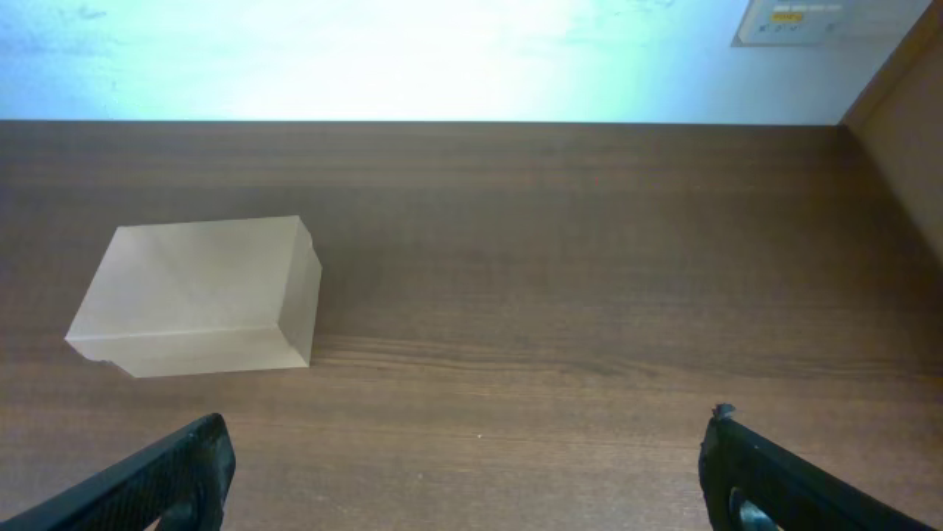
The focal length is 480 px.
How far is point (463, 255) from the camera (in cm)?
60.7
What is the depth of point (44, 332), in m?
0.552
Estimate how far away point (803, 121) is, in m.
0.745
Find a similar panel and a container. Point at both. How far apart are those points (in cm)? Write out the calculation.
Similar panel: pixel (901, 109), depth ≈ 65.8 cm
Container: pixel (199, 295), depth ≈ 45.1 cm
Gap across the image ≈ 89.0 cm
Depth gap = 65.8 - 45.1 = 20.7 cm
Distance = √(gap across the image² + depth gap²) = √(89.0² + 20.7²) = 91.4 cm
